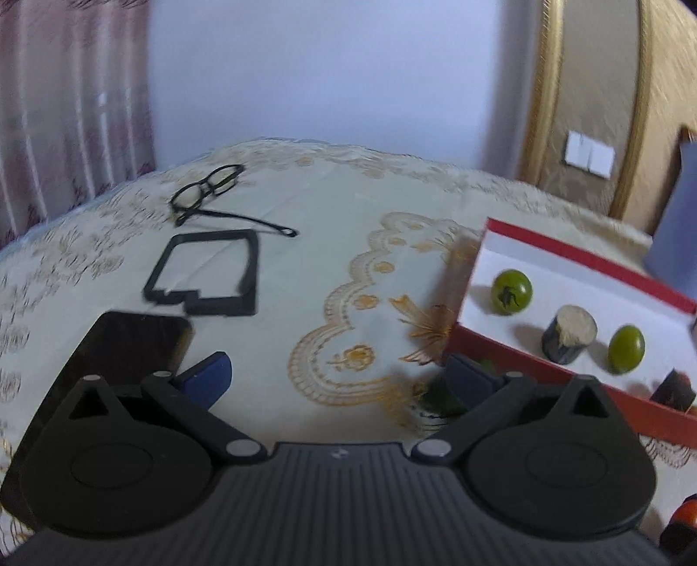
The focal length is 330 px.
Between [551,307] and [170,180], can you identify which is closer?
[551,307]

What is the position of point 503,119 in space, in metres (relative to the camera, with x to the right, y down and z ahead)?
(0.448, -0.464, 0.773)

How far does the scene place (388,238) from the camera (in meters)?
0.325

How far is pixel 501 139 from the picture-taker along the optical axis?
31.78 inches

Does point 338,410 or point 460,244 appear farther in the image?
point 460,244

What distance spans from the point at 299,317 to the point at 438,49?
86.3 cm

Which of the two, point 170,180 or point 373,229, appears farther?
point 170,180

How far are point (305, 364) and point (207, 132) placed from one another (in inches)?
40.46

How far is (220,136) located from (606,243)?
1074mm

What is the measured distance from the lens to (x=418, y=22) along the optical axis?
26.14 inches

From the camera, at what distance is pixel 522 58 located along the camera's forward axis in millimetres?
651

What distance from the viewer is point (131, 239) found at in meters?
0.289

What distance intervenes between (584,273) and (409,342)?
0.227 m

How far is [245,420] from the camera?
5.94 inches

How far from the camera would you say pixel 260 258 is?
27.7 centimetres

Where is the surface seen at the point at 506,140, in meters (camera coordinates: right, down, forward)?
(0.462, -0.410, 0.805)

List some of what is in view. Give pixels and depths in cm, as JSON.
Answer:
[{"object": "dark glossy tablet", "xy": [117, 344], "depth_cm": 16.6}]

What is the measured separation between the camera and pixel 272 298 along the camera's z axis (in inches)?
9.24
